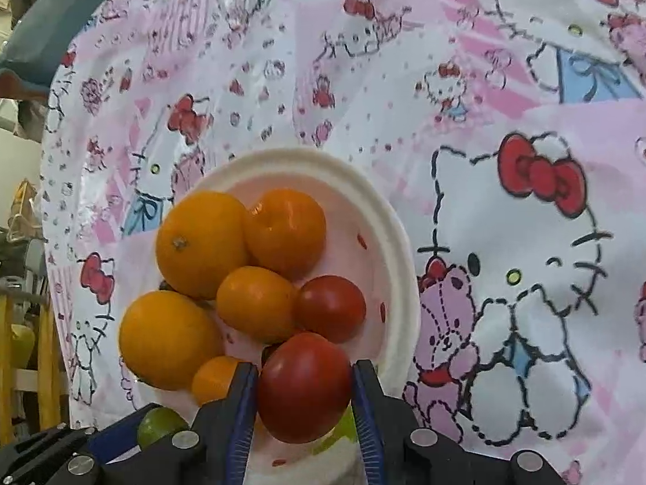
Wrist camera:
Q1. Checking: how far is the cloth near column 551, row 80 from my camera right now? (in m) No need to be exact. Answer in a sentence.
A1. The z-distance from the camera to the cloth near column 551, row 80 is 0.12 m.

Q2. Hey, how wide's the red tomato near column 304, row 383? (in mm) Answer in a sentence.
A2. To fit around the red tomato near column 304, row 383, the fingers should spread 31 mm.

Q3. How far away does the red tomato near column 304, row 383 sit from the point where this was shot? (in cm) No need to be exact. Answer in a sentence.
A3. The range from the camera to the red tomato near column 304, row 383 is 11 cm.

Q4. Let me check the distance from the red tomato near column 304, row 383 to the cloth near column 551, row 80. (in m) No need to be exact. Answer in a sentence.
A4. The distance separating the red tomato near column 304, row 383 and the cloth near column 551, row 80 is roughly 0.18 m.

